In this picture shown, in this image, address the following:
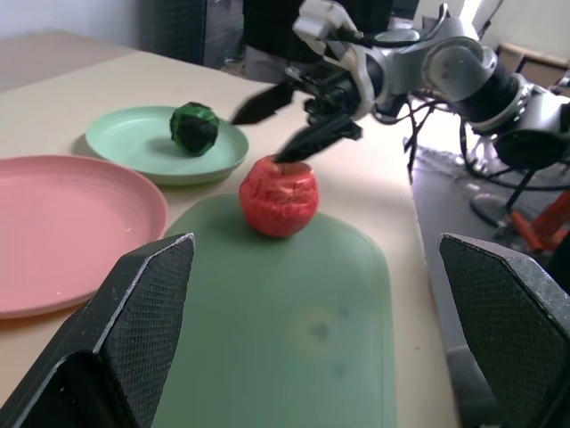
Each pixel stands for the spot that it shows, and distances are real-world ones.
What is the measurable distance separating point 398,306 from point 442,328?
39 millimetres

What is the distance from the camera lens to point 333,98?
30.6 cm

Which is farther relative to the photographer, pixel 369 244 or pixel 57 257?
pixel 369 244

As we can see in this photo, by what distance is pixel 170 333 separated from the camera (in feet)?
0.266

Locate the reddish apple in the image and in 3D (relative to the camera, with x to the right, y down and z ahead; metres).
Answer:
[278, 196], at (-0.006, -0.016, 0.304)

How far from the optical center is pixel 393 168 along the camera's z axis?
0.535 m

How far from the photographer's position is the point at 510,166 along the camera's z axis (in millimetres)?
384

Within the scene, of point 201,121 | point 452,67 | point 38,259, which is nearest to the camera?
point 38,259

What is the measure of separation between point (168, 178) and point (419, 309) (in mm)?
270

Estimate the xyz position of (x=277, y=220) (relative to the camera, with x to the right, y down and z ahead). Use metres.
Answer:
(-0.007, 0.004, 0.313)

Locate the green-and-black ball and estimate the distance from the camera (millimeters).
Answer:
[194, 127], 411 millimeters

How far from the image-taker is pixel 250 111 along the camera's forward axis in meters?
0.346

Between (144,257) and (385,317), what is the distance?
0.251m

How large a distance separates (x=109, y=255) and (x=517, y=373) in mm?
280

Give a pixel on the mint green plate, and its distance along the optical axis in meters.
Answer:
[134,147], 0.423 meters

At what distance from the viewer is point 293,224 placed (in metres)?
0.319

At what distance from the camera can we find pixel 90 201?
0.324 m

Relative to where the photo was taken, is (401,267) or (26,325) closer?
(26,325)

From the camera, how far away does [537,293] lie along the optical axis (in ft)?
0.209

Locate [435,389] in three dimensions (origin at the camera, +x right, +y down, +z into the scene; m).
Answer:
(0.106, 0.122, 0.244)
